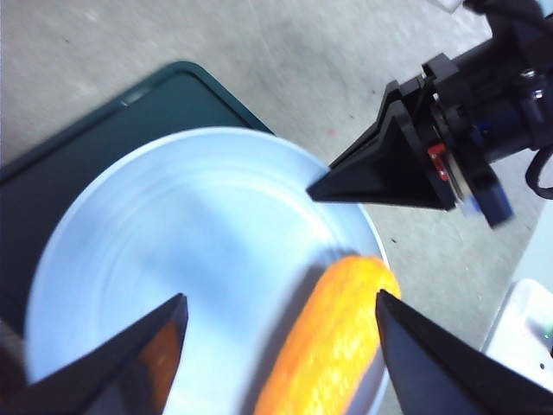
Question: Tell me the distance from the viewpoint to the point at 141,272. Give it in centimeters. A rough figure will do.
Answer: 25 cm

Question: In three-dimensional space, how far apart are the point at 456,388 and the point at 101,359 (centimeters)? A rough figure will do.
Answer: 7 cm

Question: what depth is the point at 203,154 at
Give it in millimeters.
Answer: 249 mm

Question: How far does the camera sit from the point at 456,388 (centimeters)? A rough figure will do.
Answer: 8 cm

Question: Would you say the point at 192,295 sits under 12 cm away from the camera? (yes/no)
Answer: No

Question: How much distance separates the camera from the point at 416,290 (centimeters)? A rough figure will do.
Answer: 39 cm

